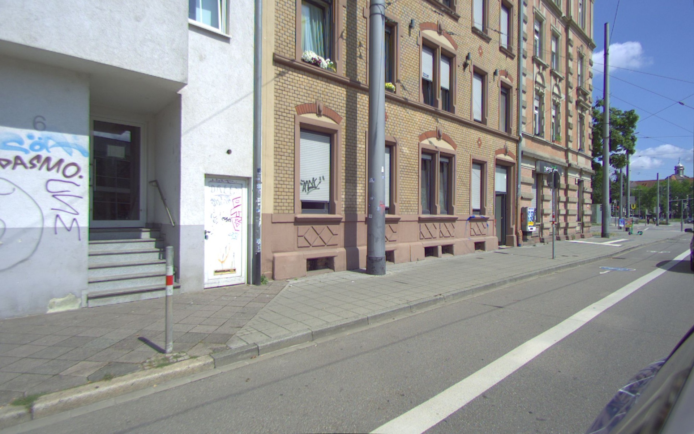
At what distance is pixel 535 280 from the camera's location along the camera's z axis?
8461mm

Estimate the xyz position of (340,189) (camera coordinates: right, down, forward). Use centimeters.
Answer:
(-5, -56, 879)

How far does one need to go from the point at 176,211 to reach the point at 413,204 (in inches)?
260

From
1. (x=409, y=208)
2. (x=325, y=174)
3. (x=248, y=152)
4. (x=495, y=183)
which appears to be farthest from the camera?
(x=495, y=183)

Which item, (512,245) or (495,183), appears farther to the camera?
(512,245)

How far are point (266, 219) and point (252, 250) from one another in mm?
699

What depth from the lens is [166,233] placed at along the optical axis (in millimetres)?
6988

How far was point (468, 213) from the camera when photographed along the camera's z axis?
12.8 meters

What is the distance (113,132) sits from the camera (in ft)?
33.0

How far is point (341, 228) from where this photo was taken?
885 centimetres

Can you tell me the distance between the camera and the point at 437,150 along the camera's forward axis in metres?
11.6

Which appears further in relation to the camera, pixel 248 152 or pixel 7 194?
pixel 248 152

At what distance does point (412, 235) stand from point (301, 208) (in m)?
3.93

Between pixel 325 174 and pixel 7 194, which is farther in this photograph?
pixel 325 174

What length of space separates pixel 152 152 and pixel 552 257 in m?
12.2

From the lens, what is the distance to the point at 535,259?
1157 cm

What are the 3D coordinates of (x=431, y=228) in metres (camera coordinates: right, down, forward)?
(2.79, 0.46, 11.27)

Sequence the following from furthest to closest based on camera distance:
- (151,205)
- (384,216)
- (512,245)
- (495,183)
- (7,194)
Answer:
(512,245), (495,183), (384,216), (151,205), (7,194)

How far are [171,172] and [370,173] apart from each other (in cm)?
425

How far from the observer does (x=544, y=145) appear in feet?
57.0

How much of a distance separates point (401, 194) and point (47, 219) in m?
7.90

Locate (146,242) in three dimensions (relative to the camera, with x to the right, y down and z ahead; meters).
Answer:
(-3.74, 0.54, 6.86)

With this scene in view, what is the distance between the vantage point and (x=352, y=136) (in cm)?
904
